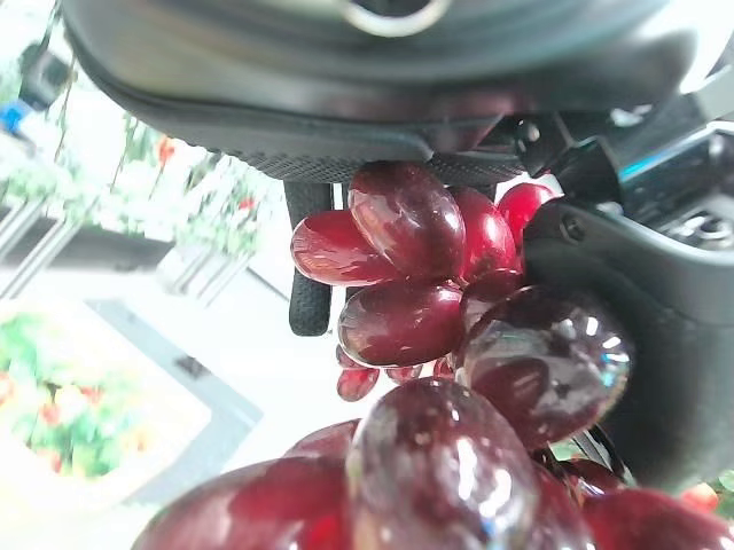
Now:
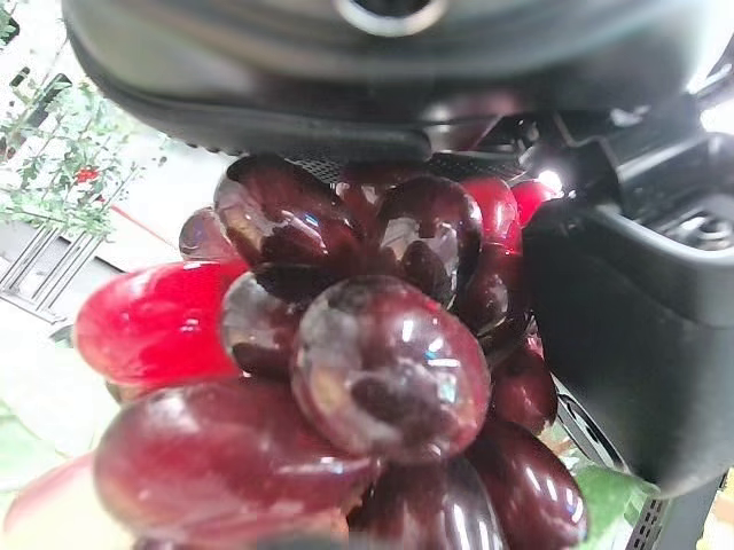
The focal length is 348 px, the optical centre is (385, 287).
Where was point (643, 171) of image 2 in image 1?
moved
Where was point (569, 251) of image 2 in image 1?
on the gripper
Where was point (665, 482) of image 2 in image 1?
on the gripper
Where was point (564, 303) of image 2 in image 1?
on the gripper
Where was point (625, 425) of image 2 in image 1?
on the gripper
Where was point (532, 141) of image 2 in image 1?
on the gripper
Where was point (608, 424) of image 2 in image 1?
on the gripper
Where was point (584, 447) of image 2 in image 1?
on the gripper
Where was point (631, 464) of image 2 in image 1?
on the gripper
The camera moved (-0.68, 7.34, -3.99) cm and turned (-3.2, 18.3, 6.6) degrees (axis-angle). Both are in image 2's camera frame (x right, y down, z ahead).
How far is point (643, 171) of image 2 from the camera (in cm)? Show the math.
Match in image 1: it moved, so can't triangulate
Depth by eye ≈ 4.8 cm
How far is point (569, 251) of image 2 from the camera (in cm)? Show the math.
Match in image 1: it moves with the camera, so can't triangulate
Depth by eye ≈ 5.6 cm
